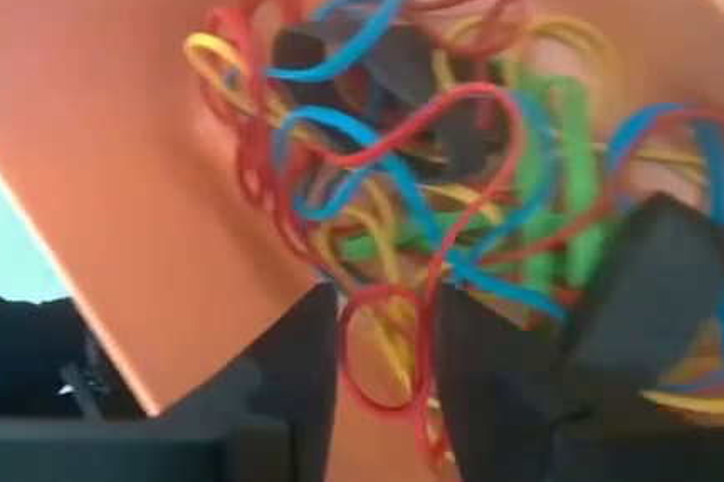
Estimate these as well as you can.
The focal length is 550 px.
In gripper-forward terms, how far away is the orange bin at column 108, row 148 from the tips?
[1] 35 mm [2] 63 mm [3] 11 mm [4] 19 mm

[2] 63 mm

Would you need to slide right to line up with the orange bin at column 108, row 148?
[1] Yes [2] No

[2] No

